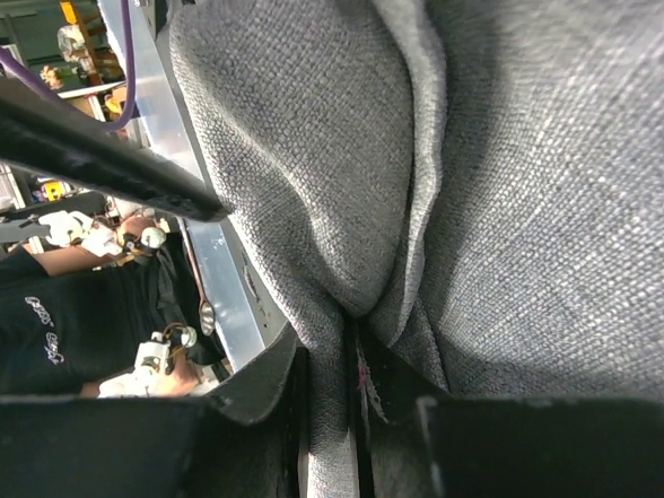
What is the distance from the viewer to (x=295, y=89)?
0.08m

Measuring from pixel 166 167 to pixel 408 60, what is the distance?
1.91 inches

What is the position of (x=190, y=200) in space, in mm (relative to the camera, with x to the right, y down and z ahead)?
(-26, -9, 80)

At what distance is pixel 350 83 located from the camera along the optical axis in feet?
0.27

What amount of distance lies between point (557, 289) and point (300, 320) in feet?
0.18

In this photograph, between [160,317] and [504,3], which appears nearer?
[504,3]

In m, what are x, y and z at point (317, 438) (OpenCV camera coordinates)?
(-0.004, 0.049, 0.112)

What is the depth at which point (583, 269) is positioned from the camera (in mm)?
67

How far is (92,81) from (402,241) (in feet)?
12.37

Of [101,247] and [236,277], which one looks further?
[101,247]

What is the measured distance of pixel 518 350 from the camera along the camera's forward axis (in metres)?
0.09

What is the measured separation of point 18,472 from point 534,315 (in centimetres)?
7.7

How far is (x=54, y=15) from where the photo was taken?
327.3 centimetres

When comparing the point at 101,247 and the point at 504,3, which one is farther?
the point at 101,247

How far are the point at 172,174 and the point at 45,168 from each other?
0.02 meters

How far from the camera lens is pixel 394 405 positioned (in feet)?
0.24

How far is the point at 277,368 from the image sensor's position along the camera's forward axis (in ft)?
0.30

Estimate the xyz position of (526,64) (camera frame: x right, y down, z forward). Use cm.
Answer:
(2.9, -2.7, 6.5)

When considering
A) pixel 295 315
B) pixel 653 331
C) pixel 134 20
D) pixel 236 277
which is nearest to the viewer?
pixel 653 331

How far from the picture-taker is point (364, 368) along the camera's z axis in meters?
0.10

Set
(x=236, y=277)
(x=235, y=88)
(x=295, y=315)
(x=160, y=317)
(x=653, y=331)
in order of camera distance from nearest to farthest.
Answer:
(x=653, y=331), (x=235, y=88), (x=295, y=315), (x=236, y=277), (x=160, y=317)

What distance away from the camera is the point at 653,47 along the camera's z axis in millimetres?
50

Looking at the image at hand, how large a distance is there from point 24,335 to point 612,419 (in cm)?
108.6
